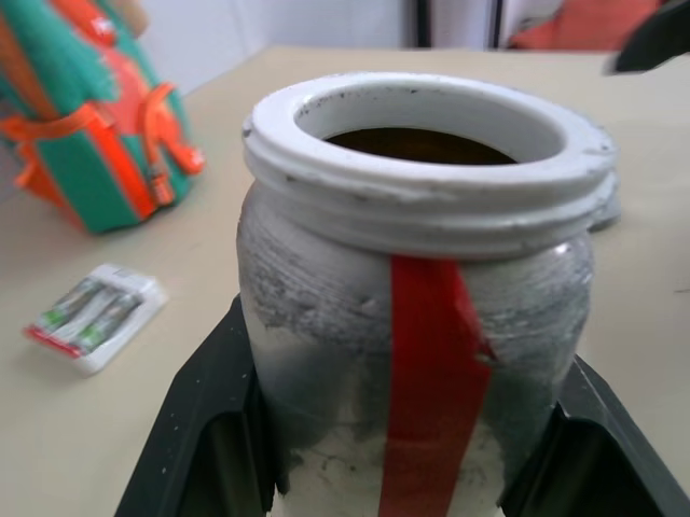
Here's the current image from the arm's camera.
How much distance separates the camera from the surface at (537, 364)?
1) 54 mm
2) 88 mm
1
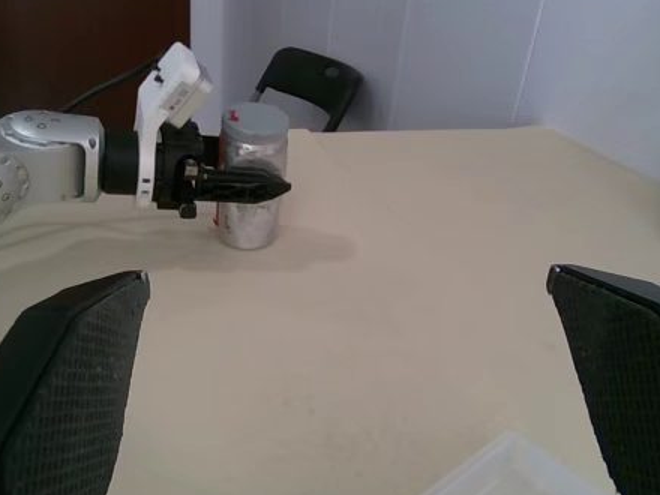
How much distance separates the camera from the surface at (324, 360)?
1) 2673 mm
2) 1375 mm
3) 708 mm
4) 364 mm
4
